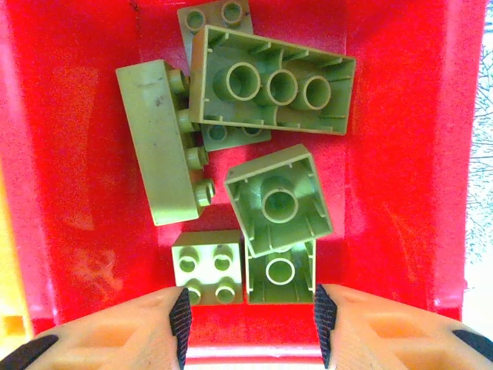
The estimate for the length of the lime green lego @ (x=155, y=89) is 6.2 cm.
Side to side, the width of the lime green lego @ (x=155, y=89) is about 2.3 cm.
